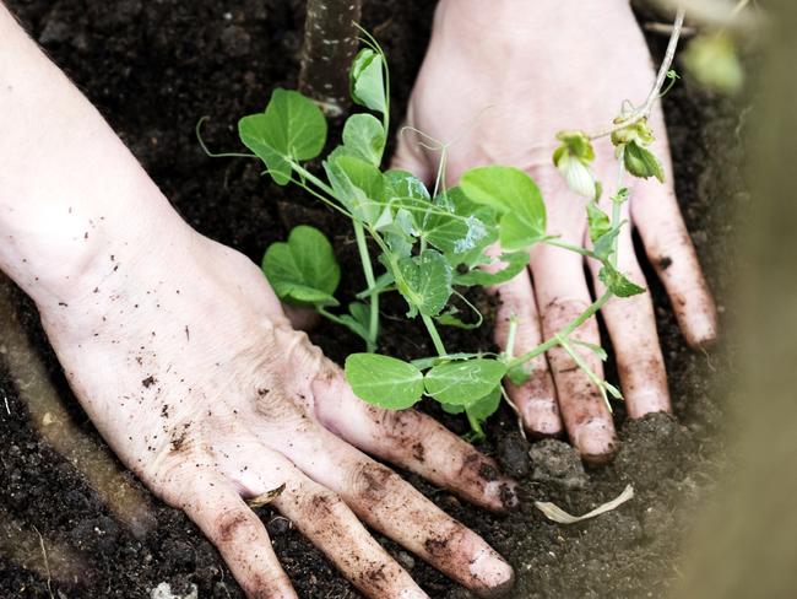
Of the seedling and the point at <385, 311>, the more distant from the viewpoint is the point at <385, 311>.
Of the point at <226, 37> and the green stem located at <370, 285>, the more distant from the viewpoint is the point at <226, 37>.
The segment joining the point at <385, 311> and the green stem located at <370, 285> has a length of 1.6 in.
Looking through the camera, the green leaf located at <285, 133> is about 18.9 in away.
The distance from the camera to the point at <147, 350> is 18.3 in.
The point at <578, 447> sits 19.3 in from the camera.
